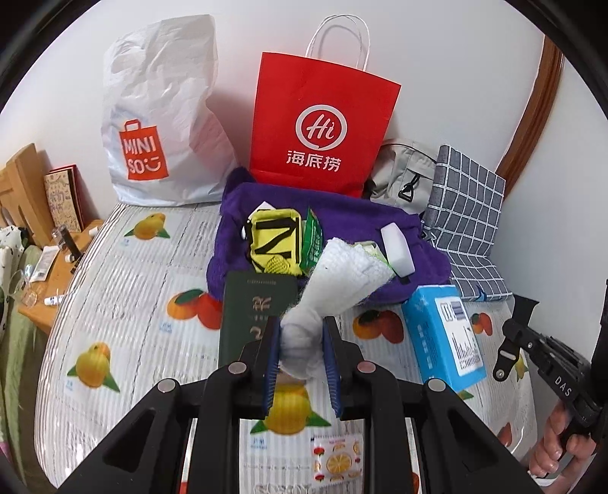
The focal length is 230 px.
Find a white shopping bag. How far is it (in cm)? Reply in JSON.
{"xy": [170, 151], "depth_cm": 26.5}
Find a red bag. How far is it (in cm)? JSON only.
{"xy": [322, 117], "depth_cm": 32.4}
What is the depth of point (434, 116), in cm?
40.7
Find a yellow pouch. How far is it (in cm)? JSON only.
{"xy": [273, 230], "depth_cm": 33.2}
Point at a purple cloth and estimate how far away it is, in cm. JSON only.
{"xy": [351, 220], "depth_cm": 43.6}
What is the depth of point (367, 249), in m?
0.359
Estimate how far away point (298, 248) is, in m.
0.315
